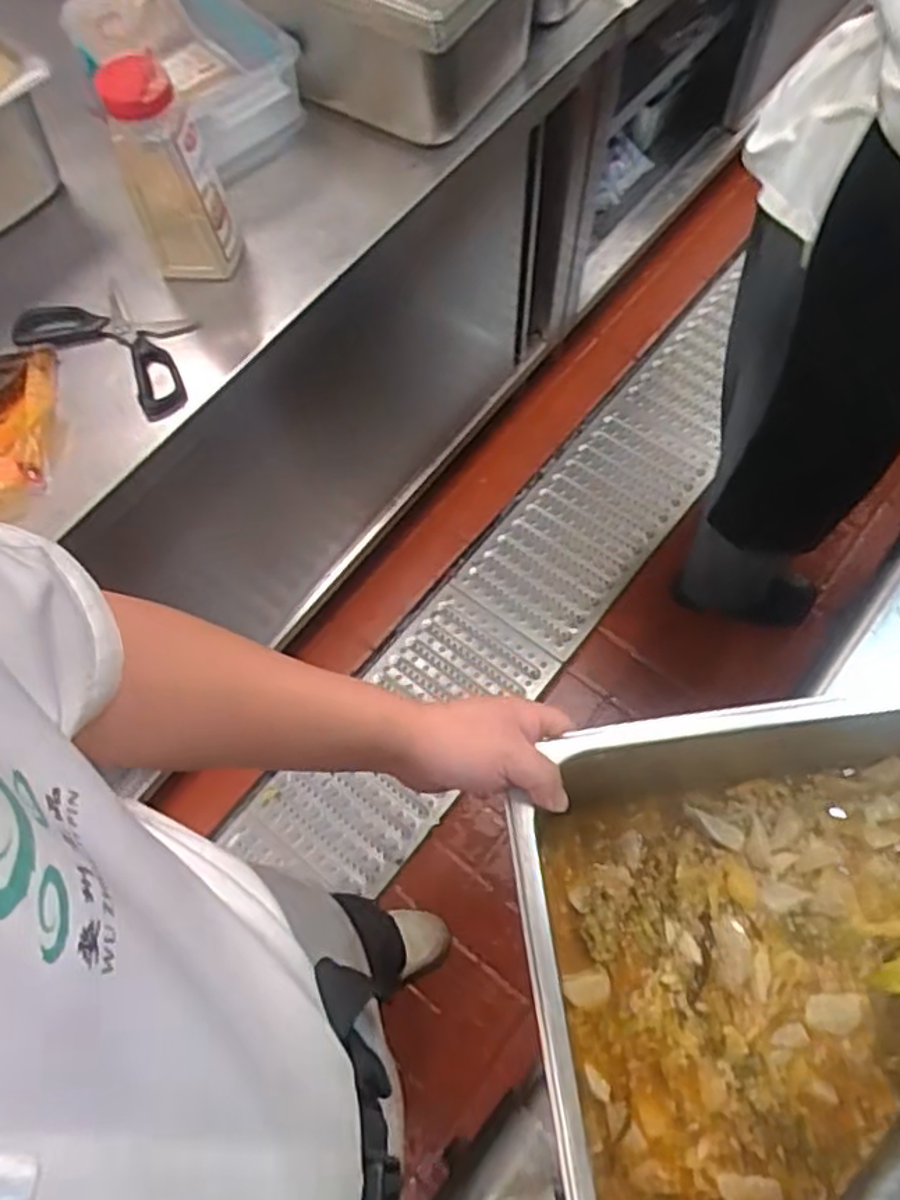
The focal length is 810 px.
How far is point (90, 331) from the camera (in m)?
0.84
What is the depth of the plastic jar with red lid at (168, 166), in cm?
81.6
